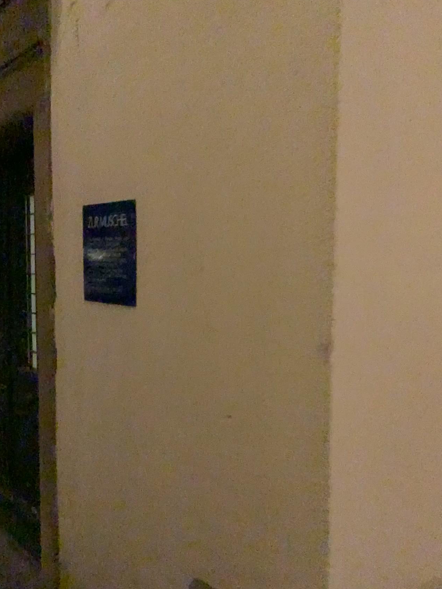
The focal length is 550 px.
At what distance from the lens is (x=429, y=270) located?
1167mm

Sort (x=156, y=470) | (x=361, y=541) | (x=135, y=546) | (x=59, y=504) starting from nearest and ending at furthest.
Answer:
(x=361, y=541)
(x=156, y=470)
(x=135, y=546)
(x=59, y=504)

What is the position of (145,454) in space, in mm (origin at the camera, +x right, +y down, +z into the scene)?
(-198, 423, 1462)

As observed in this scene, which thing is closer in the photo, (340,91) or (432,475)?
(340,91)

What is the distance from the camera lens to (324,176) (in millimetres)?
999

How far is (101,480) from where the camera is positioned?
165 cm

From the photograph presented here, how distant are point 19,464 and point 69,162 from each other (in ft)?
6.57

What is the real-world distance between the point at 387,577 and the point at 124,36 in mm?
1438

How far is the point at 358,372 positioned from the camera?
1046 millimetres

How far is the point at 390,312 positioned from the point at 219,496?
562 millimetres

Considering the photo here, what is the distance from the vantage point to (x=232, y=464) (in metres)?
1.21

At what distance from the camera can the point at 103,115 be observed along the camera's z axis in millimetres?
1561

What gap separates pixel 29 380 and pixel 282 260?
2.29 meters

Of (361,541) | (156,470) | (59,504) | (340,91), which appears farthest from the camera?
(59,504)

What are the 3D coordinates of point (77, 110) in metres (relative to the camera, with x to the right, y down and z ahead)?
(-0.43, -0.55, 1.68)

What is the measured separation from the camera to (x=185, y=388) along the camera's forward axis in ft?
4.34

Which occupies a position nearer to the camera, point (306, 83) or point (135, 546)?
point (306, 83)

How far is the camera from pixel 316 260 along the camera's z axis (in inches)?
40.0

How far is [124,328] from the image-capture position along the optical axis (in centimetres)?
151

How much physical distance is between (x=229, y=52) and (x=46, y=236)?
1.01 m

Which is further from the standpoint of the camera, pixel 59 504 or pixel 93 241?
pixel 59 504

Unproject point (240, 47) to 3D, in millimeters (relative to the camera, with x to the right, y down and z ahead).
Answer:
(40, -507, 1143)

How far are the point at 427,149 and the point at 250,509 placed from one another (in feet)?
2.74
